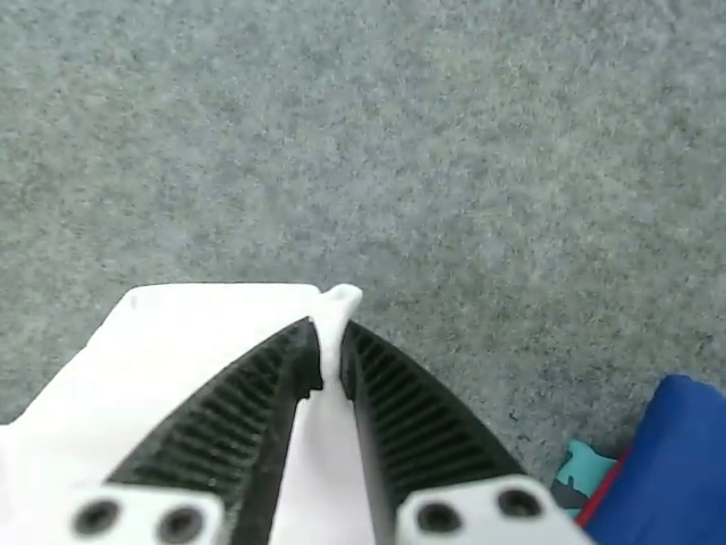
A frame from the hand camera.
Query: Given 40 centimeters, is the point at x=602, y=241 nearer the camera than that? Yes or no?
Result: Yes
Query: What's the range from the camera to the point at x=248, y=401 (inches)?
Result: Approx. 4.0 inches
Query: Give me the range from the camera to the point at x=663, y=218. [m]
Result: Approx. 0.188 meters
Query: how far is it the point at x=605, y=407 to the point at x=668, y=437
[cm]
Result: Approx. 4.9 centimeters
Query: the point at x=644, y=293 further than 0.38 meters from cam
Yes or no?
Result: No
